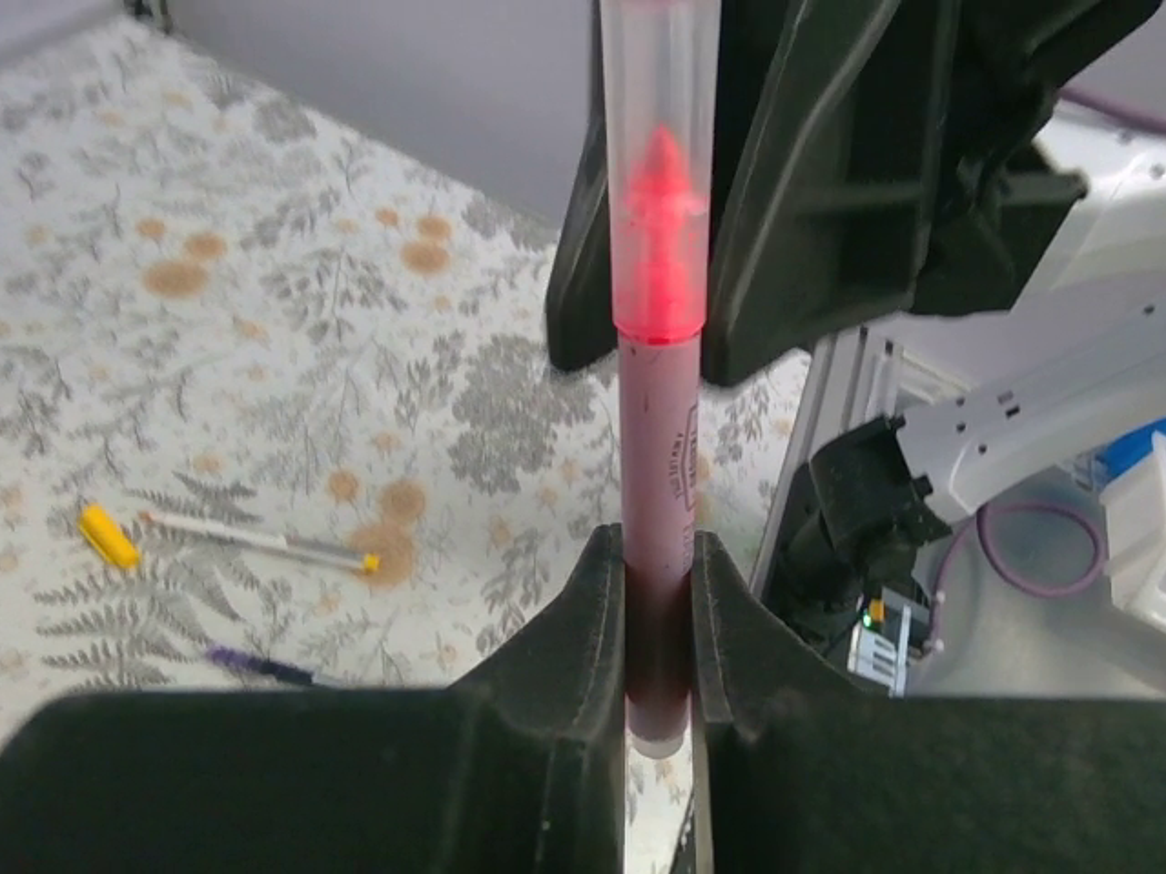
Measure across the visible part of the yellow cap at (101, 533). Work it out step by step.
Real span: about 4.1 cm
Endpoints: (82, 513), (133, 565)
Span in the image = sqrt((133 - 82)^2 + (565 - 513)^2) = 73 px
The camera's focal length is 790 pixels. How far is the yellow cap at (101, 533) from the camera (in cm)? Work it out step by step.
Depth = focal length * real span / span in the image = 790 * 4.1 / 73 = 44.4 cm
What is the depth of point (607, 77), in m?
0.09
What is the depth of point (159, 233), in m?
0.58
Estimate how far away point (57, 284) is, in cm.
52.2
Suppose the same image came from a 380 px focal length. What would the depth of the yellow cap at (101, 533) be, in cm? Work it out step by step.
Depth = focal length * real span / span in the image = 380 * 4.1 / 73 = 21.3 cm
